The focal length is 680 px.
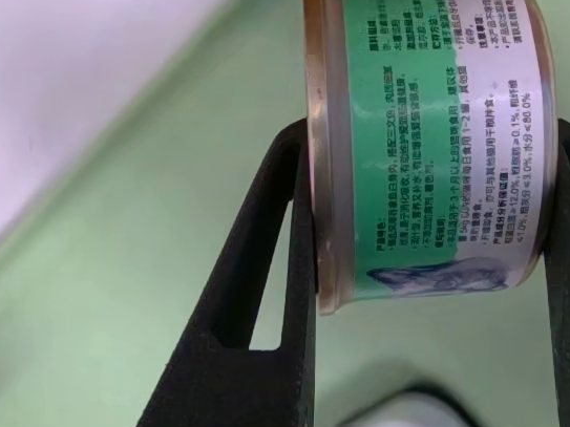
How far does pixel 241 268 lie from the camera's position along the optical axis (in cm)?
9.3

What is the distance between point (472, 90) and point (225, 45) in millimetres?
114

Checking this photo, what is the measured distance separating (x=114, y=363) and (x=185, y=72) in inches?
5.07

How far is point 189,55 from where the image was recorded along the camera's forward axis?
0.656ft

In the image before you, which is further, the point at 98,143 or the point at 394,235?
the point at 98,143

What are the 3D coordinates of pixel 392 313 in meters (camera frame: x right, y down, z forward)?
(0.033, 0.030, 0.208)

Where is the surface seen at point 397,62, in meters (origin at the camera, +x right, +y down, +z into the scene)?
(0.017, -0.022, 0.098)

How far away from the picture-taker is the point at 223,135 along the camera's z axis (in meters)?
0.21

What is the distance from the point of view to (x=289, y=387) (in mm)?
75

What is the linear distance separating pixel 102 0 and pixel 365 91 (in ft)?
0.47

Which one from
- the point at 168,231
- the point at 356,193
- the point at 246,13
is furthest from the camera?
the point at 168,231

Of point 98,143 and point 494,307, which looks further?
point 98,143

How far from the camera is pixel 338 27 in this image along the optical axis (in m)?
0.10

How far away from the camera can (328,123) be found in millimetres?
100

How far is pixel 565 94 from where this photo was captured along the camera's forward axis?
0.16 m

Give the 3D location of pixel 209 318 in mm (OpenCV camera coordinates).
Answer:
(-9, 12, 84)

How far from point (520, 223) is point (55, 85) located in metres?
0.18

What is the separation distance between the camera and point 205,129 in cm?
21.2

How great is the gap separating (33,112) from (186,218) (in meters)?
0.07

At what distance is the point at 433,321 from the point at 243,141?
79mm

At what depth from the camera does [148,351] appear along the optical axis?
0.873 feet

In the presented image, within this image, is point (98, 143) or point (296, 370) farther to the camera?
point (98, 143)

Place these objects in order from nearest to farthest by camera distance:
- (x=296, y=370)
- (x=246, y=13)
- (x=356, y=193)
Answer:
(x=296, y=370)
(x=356, y=193)
(x=246, y=13)
